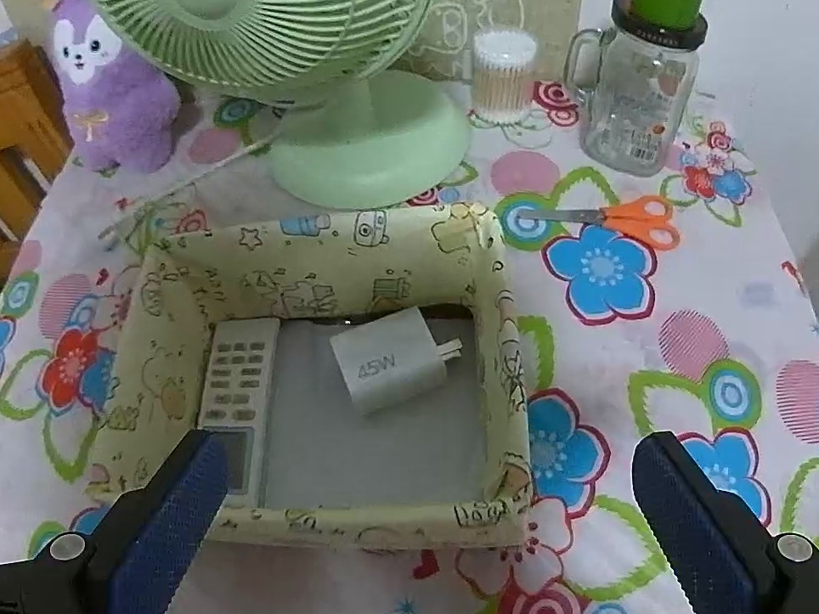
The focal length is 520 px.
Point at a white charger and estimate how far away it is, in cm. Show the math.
Position in the image: (392, 360)
Opposite edges: (343, 377), (436, 343)
Size in pixels = √((436 - 343)² + (377 - 343)²) = 99 px
Actual size ≈ 5.5 cm
Distance from the camera = focal length × actual size / size in pixels = 520 × 5.5 / 99 = 28.9 cm
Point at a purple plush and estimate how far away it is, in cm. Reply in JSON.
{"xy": [119, 103], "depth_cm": 38.5}
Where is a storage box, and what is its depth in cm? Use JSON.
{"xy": [341, 264], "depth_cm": 28.4}
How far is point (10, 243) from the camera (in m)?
0.66
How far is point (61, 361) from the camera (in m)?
0.34
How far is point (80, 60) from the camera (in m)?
0.35
